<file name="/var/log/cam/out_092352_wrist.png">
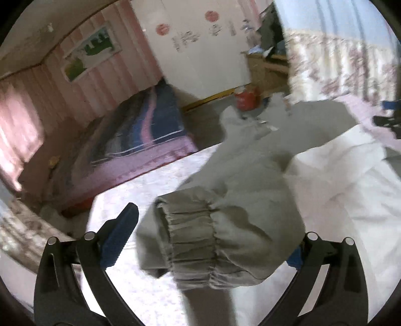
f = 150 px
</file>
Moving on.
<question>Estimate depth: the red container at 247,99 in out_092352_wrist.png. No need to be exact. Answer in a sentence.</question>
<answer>That's 6 ft.</answer>
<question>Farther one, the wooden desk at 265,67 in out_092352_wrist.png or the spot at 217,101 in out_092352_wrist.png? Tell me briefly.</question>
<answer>Looks like the spot at 217,101 in out_092352_wrist.png.</answer>
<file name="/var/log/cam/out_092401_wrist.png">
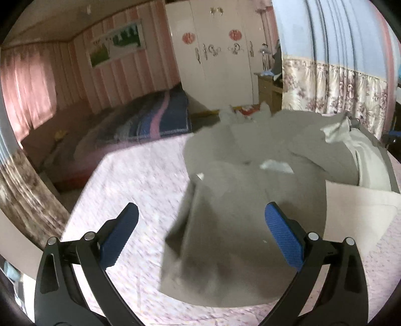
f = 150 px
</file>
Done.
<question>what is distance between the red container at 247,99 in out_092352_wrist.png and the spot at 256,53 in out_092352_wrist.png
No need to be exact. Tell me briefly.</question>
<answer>Estimated: 2 ft.</answer>
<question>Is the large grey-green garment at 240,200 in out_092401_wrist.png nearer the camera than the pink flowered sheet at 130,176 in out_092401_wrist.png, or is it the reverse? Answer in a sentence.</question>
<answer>The nearer one is the large grey-green garment.</answer>
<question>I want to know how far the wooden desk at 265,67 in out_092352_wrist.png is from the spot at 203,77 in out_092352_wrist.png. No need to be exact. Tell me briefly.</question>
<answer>Around 4 ft.</answer>
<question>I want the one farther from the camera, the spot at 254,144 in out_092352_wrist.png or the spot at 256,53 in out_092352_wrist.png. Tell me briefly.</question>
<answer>the spot at 256,53 in out_092352_wrist.png</answer>
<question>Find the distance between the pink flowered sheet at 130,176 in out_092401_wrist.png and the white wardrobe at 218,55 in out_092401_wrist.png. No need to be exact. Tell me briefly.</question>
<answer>Looks like 8 ft.</answer>
